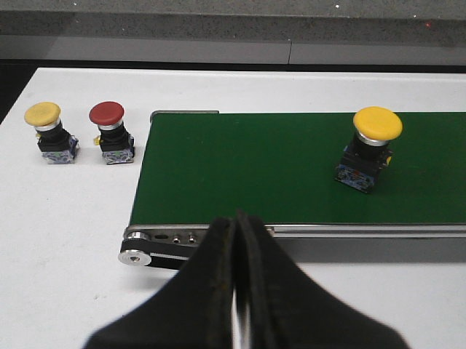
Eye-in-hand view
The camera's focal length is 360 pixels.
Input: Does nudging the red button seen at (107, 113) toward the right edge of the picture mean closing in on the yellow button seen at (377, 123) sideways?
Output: Yes
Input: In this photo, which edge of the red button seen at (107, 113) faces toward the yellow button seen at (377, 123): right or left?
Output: Right
